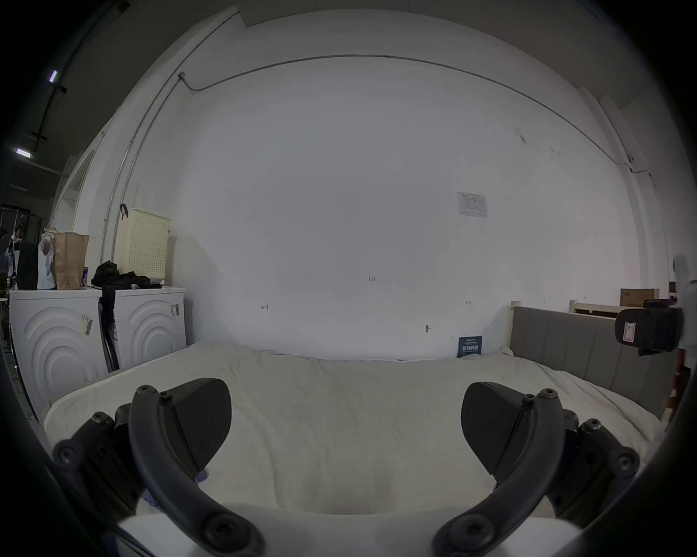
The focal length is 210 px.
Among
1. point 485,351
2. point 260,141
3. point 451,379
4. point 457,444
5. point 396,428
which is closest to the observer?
point 457,444

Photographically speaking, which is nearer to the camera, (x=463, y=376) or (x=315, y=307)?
(x=463, y=376)

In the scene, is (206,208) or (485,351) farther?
(206,208)

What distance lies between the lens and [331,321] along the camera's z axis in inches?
46.00

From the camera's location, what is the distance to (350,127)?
3.931 feet

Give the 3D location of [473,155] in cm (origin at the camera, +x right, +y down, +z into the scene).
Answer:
(90.5, -90.7, 115.1)

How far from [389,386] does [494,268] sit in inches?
39.48

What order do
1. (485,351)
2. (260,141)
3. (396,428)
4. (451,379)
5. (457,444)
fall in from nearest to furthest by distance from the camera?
(457,444), (396,428), (451,379), (485,351), (260,141)

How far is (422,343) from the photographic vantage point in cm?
114.0

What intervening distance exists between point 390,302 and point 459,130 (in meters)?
1.40

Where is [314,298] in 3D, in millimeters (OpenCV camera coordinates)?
(-198, 107, 1181)

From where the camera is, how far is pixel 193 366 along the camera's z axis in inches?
27.89

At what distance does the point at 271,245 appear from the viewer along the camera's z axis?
1207mm

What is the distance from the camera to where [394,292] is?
1.16 metres

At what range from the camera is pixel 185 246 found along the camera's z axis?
4.107ft

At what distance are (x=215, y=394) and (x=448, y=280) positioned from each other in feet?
4.15

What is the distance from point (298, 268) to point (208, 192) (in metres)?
0.98

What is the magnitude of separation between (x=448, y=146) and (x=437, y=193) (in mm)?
428

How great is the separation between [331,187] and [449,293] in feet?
3.17

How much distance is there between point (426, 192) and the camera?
1.17 meters

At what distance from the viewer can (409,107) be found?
3.870ft

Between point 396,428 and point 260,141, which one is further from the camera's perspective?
point 260,141

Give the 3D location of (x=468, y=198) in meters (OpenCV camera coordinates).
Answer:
(0.789, -0.540, 1.152)
